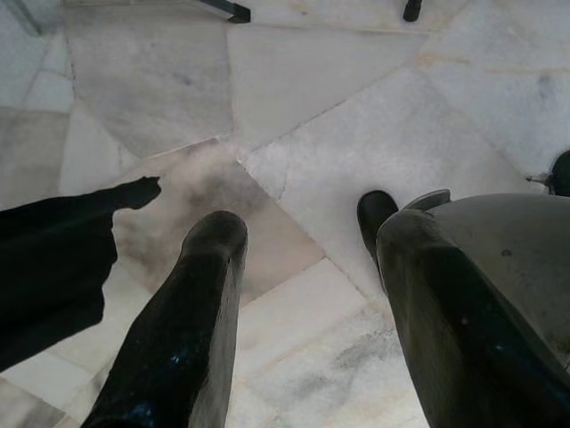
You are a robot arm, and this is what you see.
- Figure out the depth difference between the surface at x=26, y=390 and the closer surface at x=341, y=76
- 16.6 cm
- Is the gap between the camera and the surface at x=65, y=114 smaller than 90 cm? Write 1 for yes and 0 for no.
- 1
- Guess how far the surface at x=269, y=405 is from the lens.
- 64.7 cm
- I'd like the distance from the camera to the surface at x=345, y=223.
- 58.8 cm
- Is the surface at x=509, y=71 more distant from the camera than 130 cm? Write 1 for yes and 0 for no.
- 0
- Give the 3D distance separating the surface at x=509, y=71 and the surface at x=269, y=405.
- 68.3 cm
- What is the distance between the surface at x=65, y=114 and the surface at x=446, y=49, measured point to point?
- 65.4 cm
